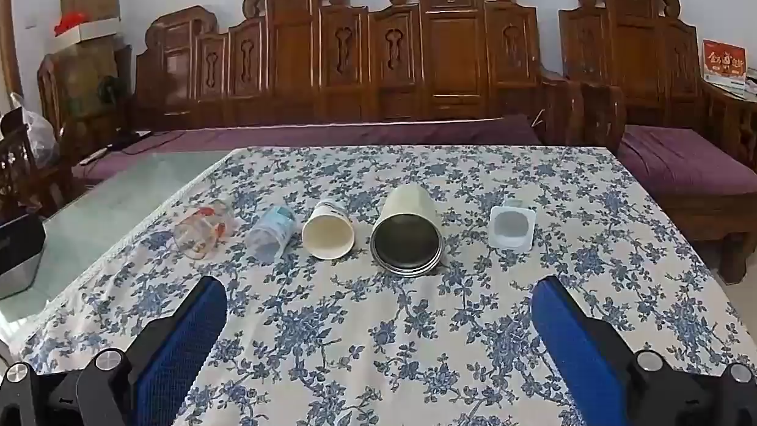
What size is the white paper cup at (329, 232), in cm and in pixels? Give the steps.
Physical span ≈ 8.1 cm
Edges: (315, 256), (344, 209)
Span in the image = sqrt((344 - 315)^2 + (256 - 209)^2) = 55 px
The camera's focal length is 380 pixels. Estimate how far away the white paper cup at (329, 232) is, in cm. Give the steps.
Distance = focal length * physical span / span in the image = 380 * 8.1 / 55 = 56.0 cm
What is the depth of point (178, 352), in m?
0.073
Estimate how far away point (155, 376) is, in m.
0.061
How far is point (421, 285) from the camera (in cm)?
45.8
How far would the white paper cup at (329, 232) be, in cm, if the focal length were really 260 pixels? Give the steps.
Distance = focal length * physical span / span in the image = 260 * 8.1 / 55 = 38.3 cm
